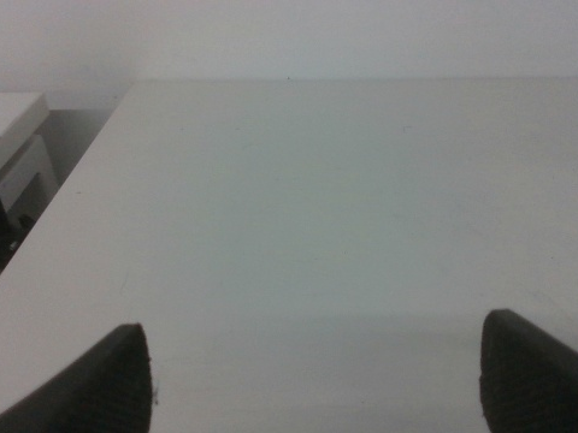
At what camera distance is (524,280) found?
1.091 ft

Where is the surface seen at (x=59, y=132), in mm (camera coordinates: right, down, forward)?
(-279, -102, 675)

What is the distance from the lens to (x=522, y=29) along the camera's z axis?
577 mm

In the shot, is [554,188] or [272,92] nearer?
[554,188]

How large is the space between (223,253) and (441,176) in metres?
0.192

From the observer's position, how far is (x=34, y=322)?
0.317 meters

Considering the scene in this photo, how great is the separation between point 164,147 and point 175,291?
0.672 feet

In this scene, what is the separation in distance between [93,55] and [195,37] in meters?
0.120

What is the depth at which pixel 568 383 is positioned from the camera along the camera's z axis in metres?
0.085

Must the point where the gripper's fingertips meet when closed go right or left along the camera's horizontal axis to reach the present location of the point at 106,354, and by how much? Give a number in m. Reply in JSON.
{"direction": "left", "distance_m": 0.040}

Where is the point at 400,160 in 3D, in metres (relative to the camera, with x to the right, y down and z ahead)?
(0.096, -0.048, 0.466)

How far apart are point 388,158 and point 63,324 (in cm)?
28.6

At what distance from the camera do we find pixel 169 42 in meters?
0.604

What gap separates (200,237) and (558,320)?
0.230 m

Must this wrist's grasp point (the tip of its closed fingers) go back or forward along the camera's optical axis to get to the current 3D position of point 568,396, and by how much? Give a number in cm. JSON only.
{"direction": "back", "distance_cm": 3.5}

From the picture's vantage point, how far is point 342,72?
61.1 cm

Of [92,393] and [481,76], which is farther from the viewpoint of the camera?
[481,76]

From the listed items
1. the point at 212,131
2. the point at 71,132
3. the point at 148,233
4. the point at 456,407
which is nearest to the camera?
the point at 456,407

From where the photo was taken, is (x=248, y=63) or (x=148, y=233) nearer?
(x=148, y=233)

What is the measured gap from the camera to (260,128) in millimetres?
531

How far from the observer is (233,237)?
0.379 meters

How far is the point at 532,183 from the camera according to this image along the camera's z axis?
42.8cm

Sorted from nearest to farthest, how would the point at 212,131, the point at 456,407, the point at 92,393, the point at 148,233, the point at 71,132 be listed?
1. the point at 92,393
2. the point at 456,407
3. the point at 148,233
4. the point at 212,131
5. the point at 71,132

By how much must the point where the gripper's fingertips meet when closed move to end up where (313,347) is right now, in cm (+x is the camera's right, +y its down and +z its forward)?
(0.7, 3.9, 17.4)

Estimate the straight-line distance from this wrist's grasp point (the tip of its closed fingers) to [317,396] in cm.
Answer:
15.9

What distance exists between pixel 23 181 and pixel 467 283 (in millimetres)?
451

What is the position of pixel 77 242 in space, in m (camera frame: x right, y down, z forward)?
(-0.146, 0.018, 0.381)
